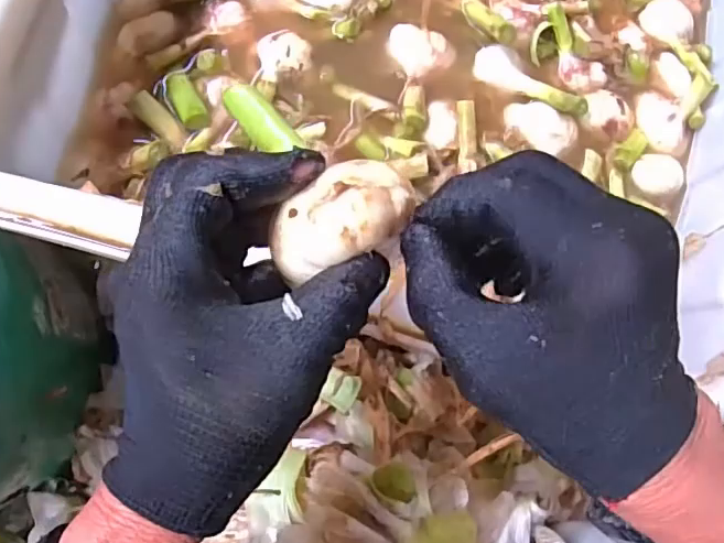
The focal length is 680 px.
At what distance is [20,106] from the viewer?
36.6cm

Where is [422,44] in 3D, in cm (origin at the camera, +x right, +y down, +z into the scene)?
(4.6, -17.1, 48.6)

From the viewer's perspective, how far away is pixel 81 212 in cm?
31.8

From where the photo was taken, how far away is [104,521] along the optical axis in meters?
0.197

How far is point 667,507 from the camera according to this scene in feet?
0.660

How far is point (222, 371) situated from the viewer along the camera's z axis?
19.9 cm

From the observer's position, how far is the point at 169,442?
19.5cm

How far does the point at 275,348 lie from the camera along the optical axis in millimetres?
205

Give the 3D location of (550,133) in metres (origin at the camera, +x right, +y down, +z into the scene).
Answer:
(0.136, -0.104, 0.474)

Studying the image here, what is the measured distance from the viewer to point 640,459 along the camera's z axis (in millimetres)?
200

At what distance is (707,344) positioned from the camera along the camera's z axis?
0.373 meters
